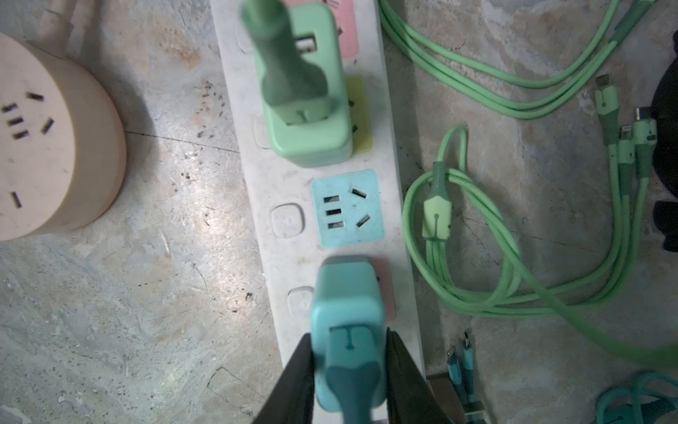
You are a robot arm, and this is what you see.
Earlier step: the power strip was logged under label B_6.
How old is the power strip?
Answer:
Can't tell from the photo.
Is the blue socket at pixel (346, 207) nearer to the camera than the teal plug at pixel (349, 308), or the other way round?
Answer:
teal plug
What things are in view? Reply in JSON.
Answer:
["white power strip", "green adapter", "teal adapter", "green cables", "teal cables", "round pink socket unit", "dark gripper fingers"]
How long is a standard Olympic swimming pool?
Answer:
50 metres.
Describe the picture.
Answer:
A gripper's dark fingers are at a teal adapter on a white power strip, with a green adapter also plugged in, green cables to the right and a round pink socket unit to the left on a grey speckled surface.
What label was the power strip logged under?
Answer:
The power strip was logged under label B_6.
